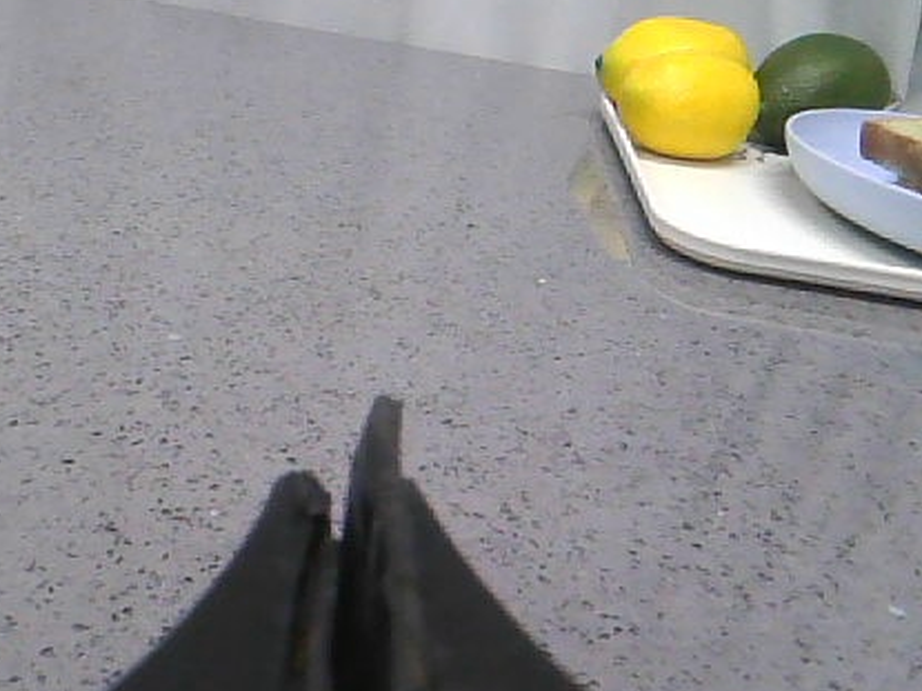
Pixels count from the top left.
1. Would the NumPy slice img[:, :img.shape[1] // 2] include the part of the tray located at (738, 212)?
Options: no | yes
no
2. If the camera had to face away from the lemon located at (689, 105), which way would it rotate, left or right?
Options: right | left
left
